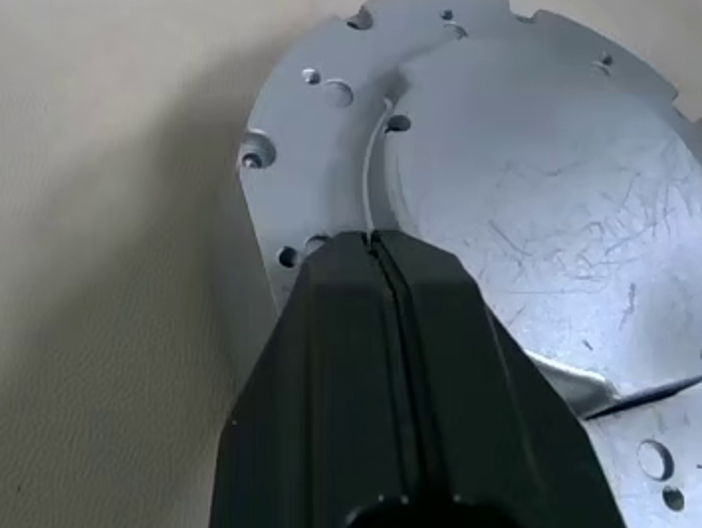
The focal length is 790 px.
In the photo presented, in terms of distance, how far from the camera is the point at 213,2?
0.521ft

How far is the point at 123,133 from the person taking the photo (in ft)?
0.460

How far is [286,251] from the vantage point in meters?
0.107

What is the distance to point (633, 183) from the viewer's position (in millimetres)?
121

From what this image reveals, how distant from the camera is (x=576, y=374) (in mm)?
109

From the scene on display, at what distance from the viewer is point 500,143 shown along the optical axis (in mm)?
116

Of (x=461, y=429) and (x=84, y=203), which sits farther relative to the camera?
(x=84, y=203)

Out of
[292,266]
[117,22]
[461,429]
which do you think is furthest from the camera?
[117,22]

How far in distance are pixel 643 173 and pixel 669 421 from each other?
0.120 feet

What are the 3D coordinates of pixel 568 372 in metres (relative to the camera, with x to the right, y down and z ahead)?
(0.029, 0.014, 0.108)

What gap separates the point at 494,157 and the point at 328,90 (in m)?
0.028

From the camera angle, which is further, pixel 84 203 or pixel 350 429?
pixel 84 203

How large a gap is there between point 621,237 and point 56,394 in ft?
0.288

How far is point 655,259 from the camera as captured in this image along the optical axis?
117 millimetres

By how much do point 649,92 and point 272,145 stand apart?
0.228 ft

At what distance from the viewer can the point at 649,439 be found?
0.112m

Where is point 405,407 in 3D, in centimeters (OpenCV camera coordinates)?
(0.4, 1.1, 6.4)

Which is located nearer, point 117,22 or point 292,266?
point 292,266

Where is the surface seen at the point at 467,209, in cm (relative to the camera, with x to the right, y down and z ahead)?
(1.6, -0.8, 11.1)

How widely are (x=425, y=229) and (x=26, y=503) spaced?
0.069 m

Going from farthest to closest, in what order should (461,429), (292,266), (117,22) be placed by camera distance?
1. (117,22)
2. (292,266)
3. (461,429)

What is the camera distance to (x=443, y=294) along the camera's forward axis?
74 millimetres
